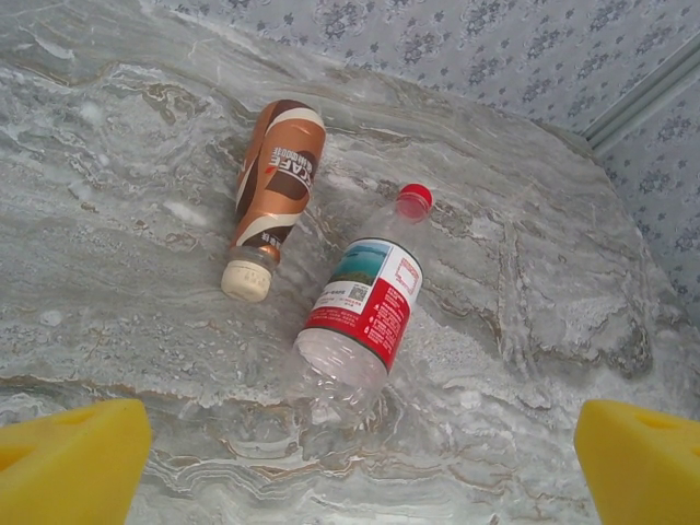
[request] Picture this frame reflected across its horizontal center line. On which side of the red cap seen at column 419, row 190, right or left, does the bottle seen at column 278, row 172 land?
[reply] left
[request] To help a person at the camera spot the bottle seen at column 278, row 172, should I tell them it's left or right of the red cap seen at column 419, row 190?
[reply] left
